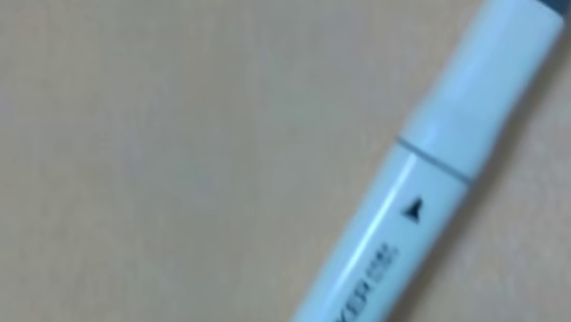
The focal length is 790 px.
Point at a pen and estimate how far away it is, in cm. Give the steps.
Pixel: (435, 159)
Edge pixels: (325, 266), (393, 307)
Size in the image = √((393 − 325)² + (307 − 266)²) = 79 px
Physical size ≈ 1.5 cm
Distance from the camera = focal length × physical size ÷ size in the image = 790 × 1.5 ÷ 79 = 15.0 cm
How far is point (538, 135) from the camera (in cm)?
15.8
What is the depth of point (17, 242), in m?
0.168
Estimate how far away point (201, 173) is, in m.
0.162
